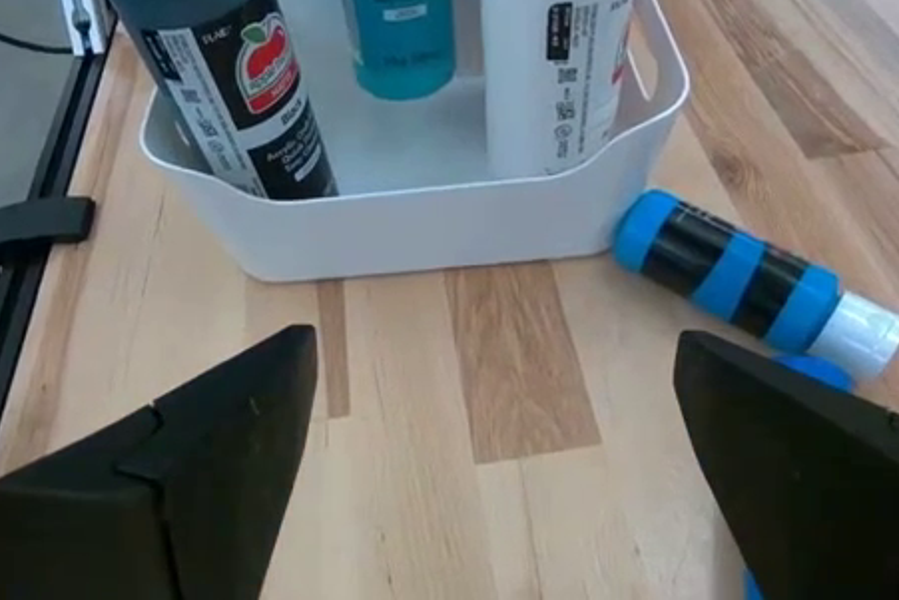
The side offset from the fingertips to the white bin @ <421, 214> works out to 1.7 cm left.
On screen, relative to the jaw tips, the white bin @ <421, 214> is higher.
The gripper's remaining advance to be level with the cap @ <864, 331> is 9.8 cm.
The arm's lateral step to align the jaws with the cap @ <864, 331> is 13.3 cm right.
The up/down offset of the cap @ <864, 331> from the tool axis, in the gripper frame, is 4.9 cm down.
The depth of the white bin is 24.3 cm.
